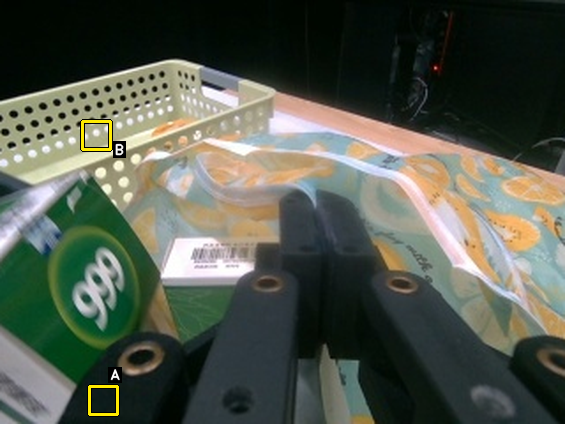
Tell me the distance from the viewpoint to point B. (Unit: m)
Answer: 0.474 m
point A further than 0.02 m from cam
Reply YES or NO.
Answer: YES
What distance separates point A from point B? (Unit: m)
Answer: 0.487 m
